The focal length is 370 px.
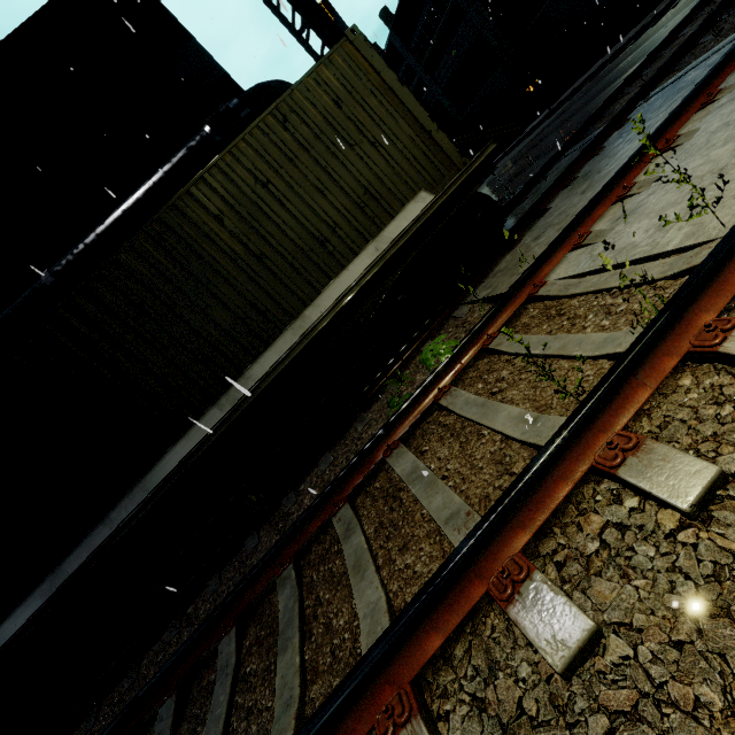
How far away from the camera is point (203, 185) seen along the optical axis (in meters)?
5.31

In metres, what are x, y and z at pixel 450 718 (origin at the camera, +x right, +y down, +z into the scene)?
(0.35, 1.47, 1.54)

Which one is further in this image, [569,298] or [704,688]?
[569,298]

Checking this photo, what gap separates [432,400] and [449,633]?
7.64 feet

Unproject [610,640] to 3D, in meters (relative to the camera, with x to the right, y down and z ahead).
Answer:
(0.89, 0.99, 1.34)

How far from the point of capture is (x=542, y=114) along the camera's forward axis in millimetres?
28781

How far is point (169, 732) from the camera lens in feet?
10.0

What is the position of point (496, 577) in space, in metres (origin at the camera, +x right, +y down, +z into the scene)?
(0.59, 0.96, 1.69)

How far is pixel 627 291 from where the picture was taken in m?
2.83

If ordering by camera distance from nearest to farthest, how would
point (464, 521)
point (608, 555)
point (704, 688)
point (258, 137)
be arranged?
point (704, 688)
point (608, 555)
point (464, 521)
point (258, 137)

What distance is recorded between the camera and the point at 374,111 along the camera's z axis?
572 cm

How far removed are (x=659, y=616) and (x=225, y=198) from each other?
20.0 feet

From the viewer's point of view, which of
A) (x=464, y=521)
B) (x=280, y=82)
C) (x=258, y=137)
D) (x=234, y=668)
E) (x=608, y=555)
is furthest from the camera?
(x=280, y=82)

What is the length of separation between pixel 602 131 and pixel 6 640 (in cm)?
1213

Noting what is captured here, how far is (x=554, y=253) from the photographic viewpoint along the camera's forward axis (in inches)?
160

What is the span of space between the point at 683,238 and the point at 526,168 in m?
14.2

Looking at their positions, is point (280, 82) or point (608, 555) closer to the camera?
point (608, 555)

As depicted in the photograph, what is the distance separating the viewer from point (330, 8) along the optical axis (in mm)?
10438

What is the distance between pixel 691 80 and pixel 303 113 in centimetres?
568

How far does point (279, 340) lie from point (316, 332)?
1.89 ft

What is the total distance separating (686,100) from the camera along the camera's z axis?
4254mm

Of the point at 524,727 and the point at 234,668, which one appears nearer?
the point at 524,727

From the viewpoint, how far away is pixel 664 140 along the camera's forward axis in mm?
4219
